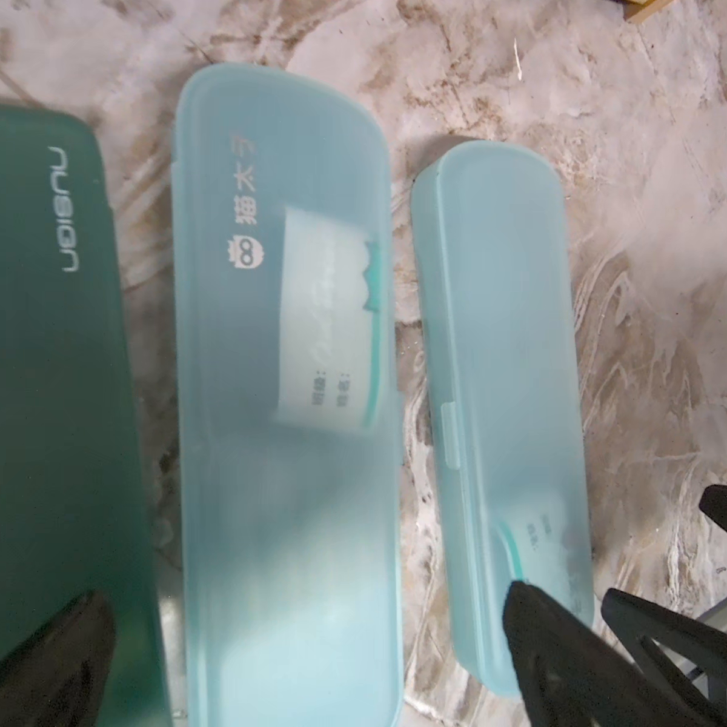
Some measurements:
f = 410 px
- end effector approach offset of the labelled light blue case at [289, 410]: 47 millimeters
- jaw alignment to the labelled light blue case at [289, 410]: left by 6 millimeters; up by 22 millimeters
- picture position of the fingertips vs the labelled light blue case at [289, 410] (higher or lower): lower
